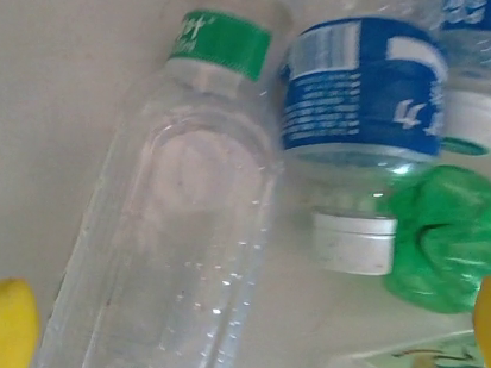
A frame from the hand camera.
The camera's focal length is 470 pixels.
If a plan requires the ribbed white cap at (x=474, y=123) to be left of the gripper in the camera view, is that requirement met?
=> no
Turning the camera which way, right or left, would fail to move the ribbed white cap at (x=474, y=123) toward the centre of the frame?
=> left
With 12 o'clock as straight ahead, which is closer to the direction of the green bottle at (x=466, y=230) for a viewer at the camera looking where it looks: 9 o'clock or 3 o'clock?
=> 3 o'clock
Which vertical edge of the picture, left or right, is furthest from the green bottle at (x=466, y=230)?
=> left
